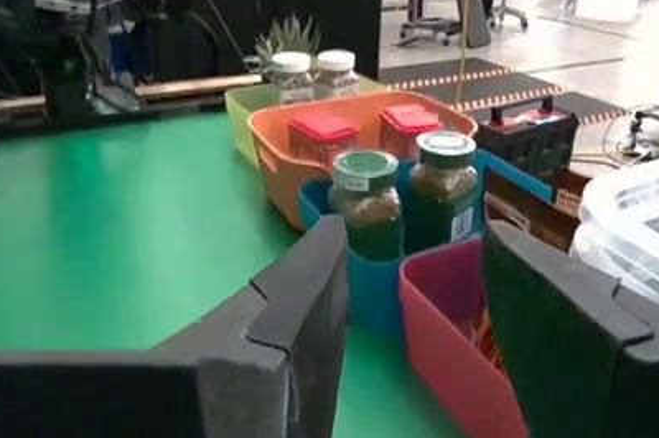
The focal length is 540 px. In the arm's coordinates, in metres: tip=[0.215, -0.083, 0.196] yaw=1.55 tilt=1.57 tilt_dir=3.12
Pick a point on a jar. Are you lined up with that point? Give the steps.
Jar: pixel (364, 196)
Going straight down, the gripper lands: below the picture
Gap right in the picture: about -0.009 m
Gap up in the picture: about 0.223 m
Picture right, in the arm's axes = (cos(yaw), sin(yaw)) = (cos(1.55), sin(1.55)) = (0.021, 1.000)
Picture up, in the arm's axes = (-sin(yaw), cos(yaw)) = (-1.000, 0.021)
Move = gap right * picture right + gap up * picture up = -0.009 * (0.021, 1.000) + 0.223 * (-1.000, 0.021) = (-0.223, -0.004) m
New position = tip + move = (0.215, -0.083) + (-0.223, -0.004) = (-0.008, -0.087) m
Length of the move = sqrt((-0.223)^2 + (-0.004)^2) = 0.223 m
Lined up (within 0.02 m)? 0.223 >= 0.02, so no
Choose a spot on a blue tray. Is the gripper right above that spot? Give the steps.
Blue tray: pixel (376, 312)
Going straight down, the gripper lands: below the picture
Gap right in the picture: about 0.001 m
Gap up in the picture: about 0.193 m
Picture right, in the arm's axes = (cos(yaw), sin(yaw)) = (cos(1.55), sin(1.55)) = (0.021, 1.000)
Picture up, in the arm's axes = (-sin(yaw), cos(yaw)) = (-1.000, 0.021)
Move = gap right * picture right + gap up * picture up = 0.001 * (0.021, 1.000) + 0.193 * (-1.000, 0.021) = (-0.193, 0.005) m
New position = tip + move = (0.215, -0.083) + (-0.193, 0.005) = (0.022, -0.078) m
Length of the move = sqrt((-0.193)^2 + 0.005^2) = 0.193 m
Lined up (within 0.02 m)? 0.193 >= 0.02, so no
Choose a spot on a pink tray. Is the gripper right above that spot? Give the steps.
Pink tray: pixel (442, 282)
Going straight down, the gripper lands: below the picture
Gap right in the picture: about 0.044 m
Gap up in the picture: about 0.200 m
Picture right, in the arm's axes = (cos(yaw), sin(yaw)) = (cos(1.55), sin(1.55)) = (0.021, 1.000)
Picture up, in the arm's axes = (-sin(yaw), cos(yaw)) = (-1.000, 0.021)
Move = gap right * picture right + gap up * picture up = 0.044 * (0.021, 1.000) + 0.200 * (-1.000, 0.021) = (-0.199, 0.048) m
New position = tip + move = (0.215, -0.083) + (-0.199, 0.048) = (0.016, -0.035) m
Length of the move = sqrt((-0.199)^2 + 0.048^2) = 0.205 m
Lined up (within 0.02 m)? 0.205 >= 0.02, so no
